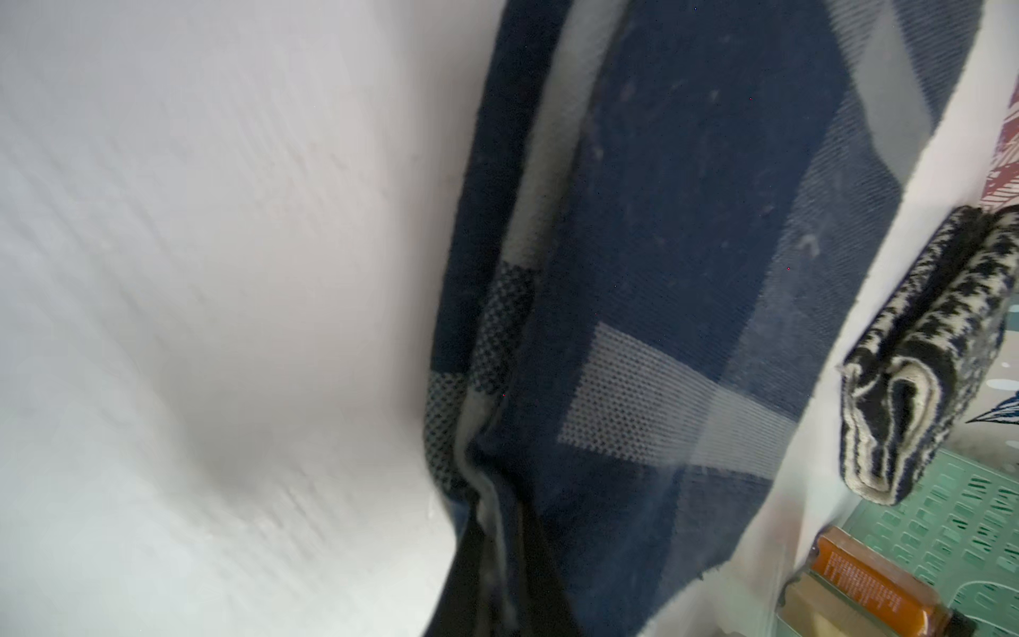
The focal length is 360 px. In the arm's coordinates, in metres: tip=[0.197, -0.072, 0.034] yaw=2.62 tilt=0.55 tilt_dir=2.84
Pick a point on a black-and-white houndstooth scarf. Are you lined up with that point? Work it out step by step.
Black-and-white houndstooth scarf: at (918, 363)
Spot straight below the gripper: (465, 455)
Error right in the picture ≈ 0.328 m
Error up in the picture ≈ -0.040 m (as if seen from straight overhead; perspective puts the point's pixel above the landing spot)
Picture right, in the arm's axes = (cos(yaw), sin(yaw)) = (cos(2.62), sin(2.62)) = (-0.867, 0.498)
Picture up, in the arm's axes = (-sin(yaw), cos(yaw)) = (-0.498, -0.867)
Move = error right · picture right + error up · picture up = 0.328 · (-0.867, 0.498) + (-0.040) · (-0.498, -0.867) = (-0.264, 0.198) m
New position = tip + move = (0.197, -0.072) + (-0.264, 0.198) = (-0.067, 0.126) m
Distance to move = √((-0.264)² + 0.198²) = 0.330 m
Lined up (within 0.02 m)? 0.330 ≥ 0.02, so no
